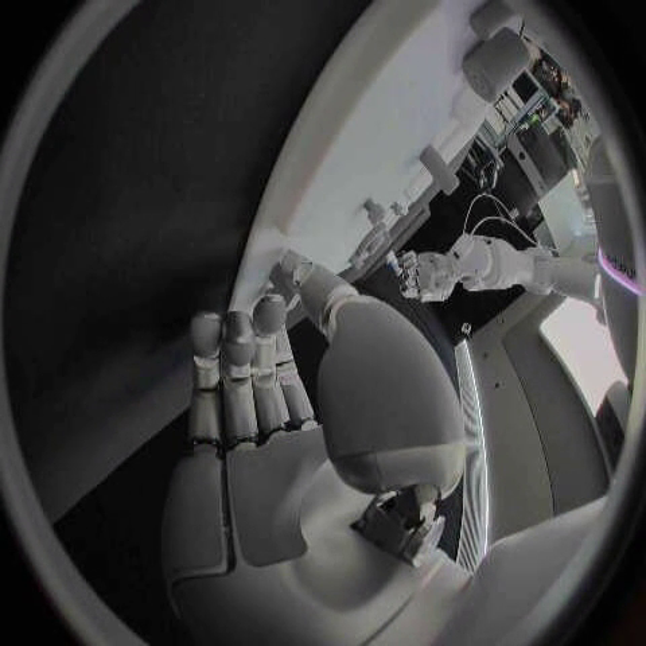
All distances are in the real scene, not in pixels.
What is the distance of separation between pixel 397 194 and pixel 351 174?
168 mm

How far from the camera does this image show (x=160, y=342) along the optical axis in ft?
0.304

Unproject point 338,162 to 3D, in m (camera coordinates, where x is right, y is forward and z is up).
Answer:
(0.009, 0.066, 0.055)

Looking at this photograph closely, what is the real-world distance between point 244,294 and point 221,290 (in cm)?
1.8

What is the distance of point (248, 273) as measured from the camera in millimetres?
112

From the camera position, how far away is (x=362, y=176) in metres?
0.090

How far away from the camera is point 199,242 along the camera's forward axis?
7.2cm

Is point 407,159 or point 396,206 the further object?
point 396,206

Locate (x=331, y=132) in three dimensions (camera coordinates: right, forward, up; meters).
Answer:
(0.005, 0.053, 0.057)

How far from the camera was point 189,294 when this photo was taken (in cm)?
8.9

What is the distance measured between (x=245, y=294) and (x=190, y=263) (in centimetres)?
5.5

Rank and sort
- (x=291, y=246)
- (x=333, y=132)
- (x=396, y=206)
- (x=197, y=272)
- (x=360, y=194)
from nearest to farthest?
(x=333, y=132)
(x=197, y=272)
(x=360, y=194)
(x=291, y=246)
(x=396, y=206)

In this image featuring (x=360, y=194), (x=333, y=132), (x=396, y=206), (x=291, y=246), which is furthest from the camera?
(x=396, y=206)

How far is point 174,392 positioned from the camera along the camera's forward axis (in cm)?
15.6

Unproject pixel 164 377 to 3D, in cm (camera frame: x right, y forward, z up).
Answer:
(-13.4, 12.3, -3.8)

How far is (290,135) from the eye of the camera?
6.0cm

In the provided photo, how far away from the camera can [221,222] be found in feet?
0.244

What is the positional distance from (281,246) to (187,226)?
0.214 feet

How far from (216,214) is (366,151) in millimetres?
75

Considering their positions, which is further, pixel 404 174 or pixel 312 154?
pixel 404 174

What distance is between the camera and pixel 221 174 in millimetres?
56

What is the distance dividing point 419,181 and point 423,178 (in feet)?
0.066

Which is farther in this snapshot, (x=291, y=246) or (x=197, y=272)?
(x=291, y=246)
